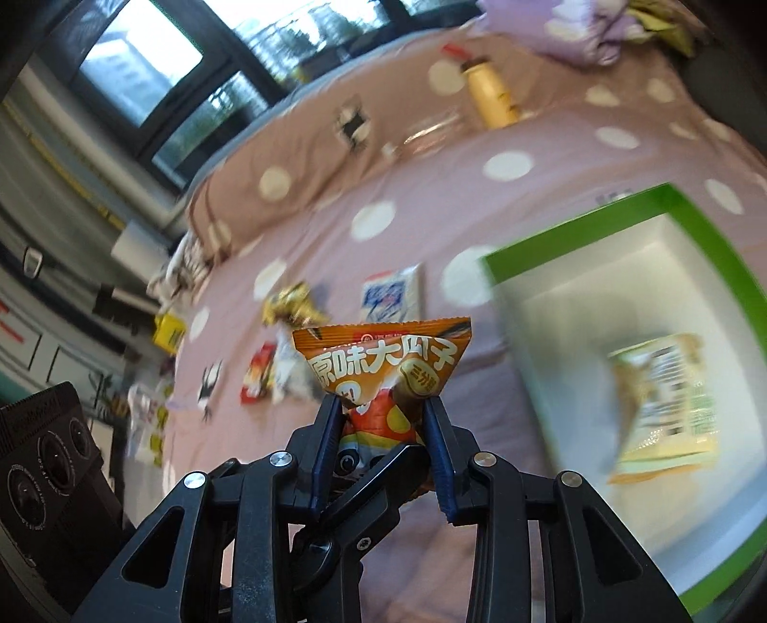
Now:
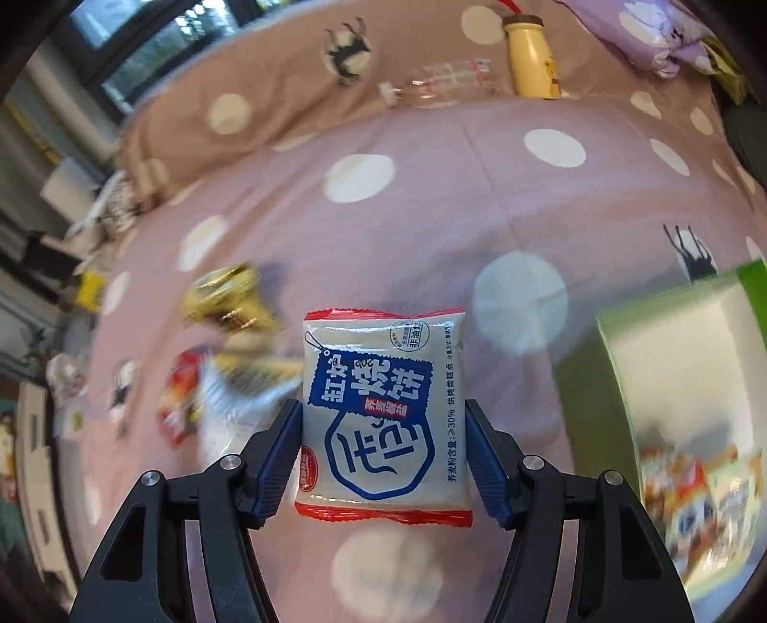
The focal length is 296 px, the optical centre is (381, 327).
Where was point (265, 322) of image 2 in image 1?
[316, 318]
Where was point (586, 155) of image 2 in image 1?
[533, 163]
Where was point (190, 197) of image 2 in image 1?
[254, 249]
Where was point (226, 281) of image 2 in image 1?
[290, 292]
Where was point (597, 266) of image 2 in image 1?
hidden
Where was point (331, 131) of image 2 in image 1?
[353, 189]
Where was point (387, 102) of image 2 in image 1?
[390, 160]
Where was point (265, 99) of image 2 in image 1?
[300, 169]
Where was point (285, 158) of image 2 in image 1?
[323, 214]
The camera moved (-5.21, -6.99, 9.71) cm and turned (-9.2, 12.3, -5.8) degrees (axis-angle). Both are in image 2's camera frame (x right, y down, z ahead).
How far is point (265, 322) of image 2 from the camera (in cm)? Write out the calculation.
Same point in image 1: (316, 318)
Lens distortion: small
Corrected for the turn = (316, 318) rotated by (9.2, -12.3, 5.8) degrees = (247, 256)
Parallax in y = 256 - 322 = -66 px
Pixels from centre = 256 - 327 = -71 px
Depth = (focal length × move down - pixels from centre × move ahead) / parallax = (296 × (-6.99) - (-71) × 9.71) / (-66) = (-2069.04 - (-689.41)) / (-66) = -1379.63 / (-66) = 20.9 cm
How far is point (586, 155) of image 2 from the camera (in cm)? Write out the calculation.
Same point in image 1: (533, 163)
Lens distortion: too large to triangulate
Depth ≈ 20.6 cm
